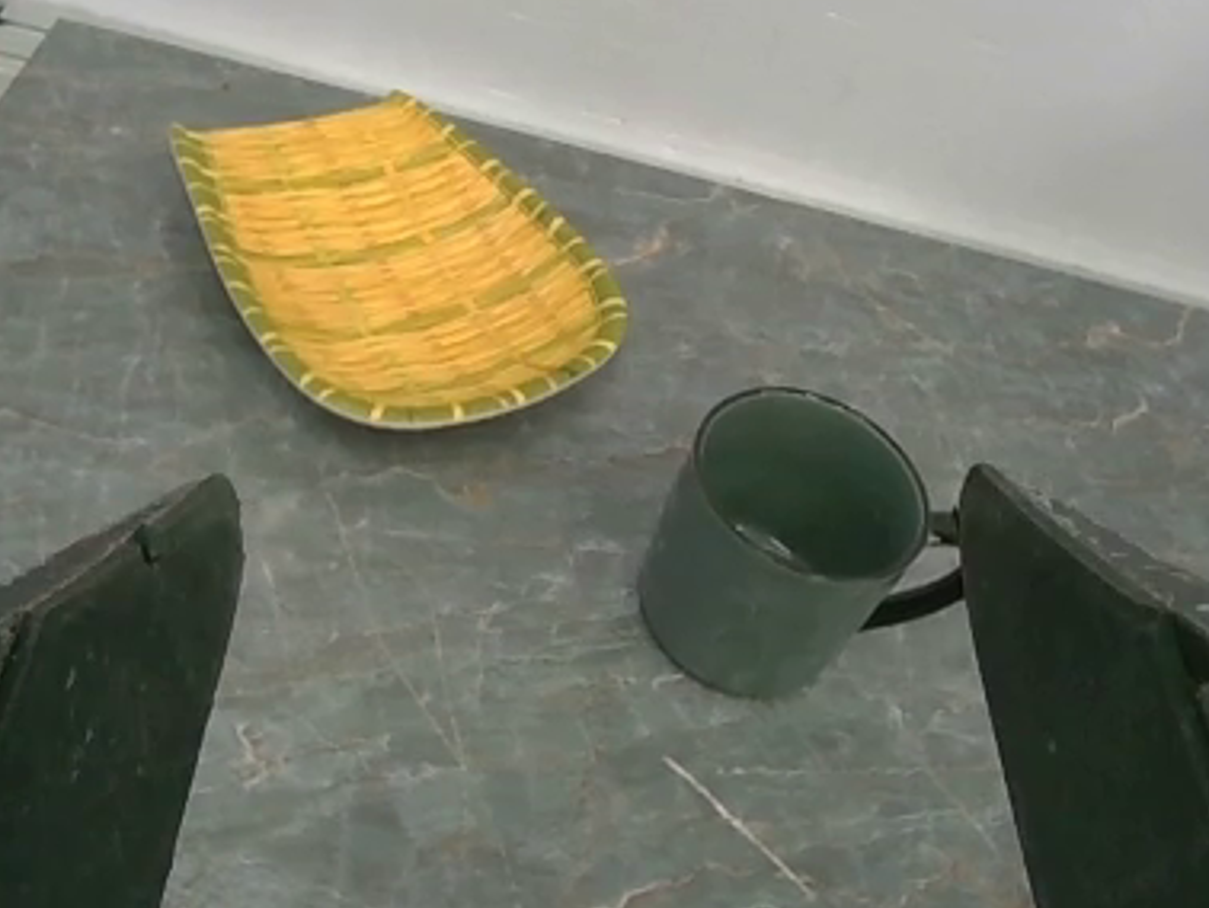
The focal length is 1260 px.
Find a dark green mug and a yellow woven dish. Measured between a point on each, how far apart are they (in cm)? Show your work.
Dark green mug: pixel (798, 519), depth ≈ 51.0 cm
Yellow woven dish: pixel (398, 273), depth ≈ 58.8 cm
Gap across the image ≈ 20.4 cm
Depth gap = 58.8 - 51.0 = 7.8 cm
Distance = √(gap across the image² + depth gap²) = √(20.4² + 7.8²) = 21.8 cm
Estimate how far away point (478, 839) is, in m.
0.416
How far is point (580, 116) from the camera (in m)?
0.728
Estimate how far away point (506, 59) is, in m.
0.713
